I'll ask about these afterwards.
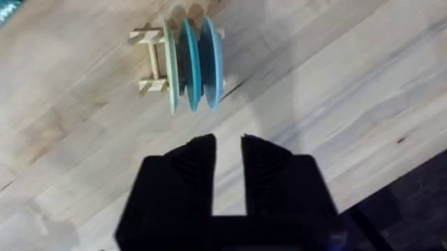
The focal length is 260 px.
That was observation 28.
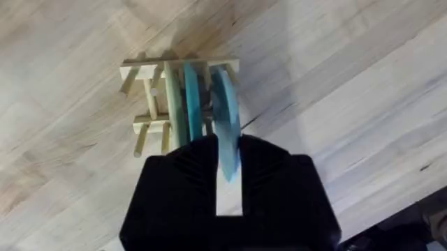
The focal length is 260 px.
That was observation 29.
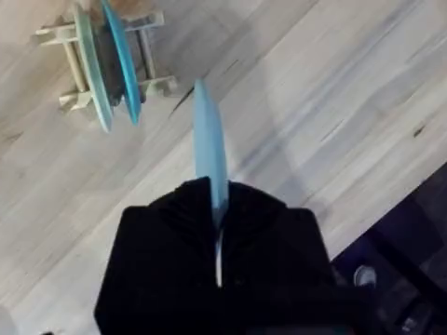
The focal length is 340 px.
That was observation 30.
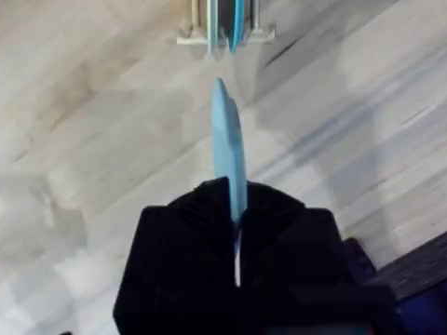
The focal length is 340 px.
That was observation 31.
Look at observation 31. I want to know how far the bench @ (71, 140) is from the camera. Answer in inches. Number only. 19.6
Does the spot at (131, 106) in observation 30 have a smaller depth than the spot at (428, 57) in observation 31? Yes
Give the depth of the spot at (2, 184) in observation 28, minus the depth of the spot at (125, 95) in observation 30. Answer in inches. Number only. 5.3
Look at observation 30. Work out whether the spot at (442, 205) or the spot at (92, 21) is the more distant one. spot at (442, 205)
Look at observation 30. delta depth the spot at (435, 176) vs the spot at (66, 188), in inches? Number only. 48.7
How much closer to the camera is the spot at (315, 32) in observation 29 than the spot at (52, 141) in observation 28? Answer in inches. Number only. 4.5
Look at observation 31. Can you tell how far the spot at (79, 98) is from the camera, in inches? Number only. 19.0
